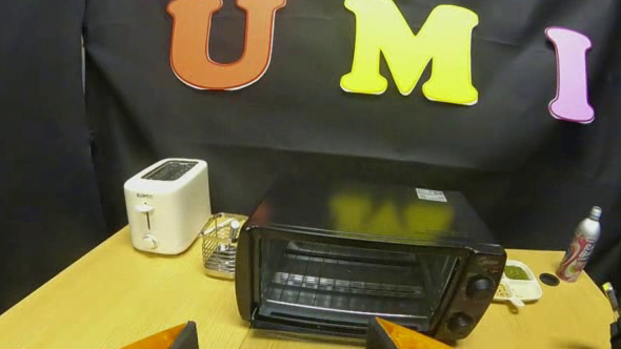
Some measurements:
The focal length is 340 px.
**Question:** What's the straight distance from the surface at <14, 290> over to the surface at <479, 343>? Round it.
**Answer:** 1.02 m.

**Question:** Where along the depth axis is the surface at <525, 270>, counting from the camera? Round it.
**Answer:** 0.56 m.

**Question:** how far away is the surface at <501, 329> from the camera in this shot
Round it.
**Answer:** 0.42 m.

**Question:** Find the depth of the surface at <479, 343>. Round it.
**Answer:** 0.40 m.

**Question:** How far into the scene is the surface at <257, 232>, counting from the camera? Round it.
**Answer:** 0.39 m.

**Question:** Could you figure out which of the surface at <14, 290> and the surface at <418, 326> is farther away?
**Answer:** The surface at <14, 290>.

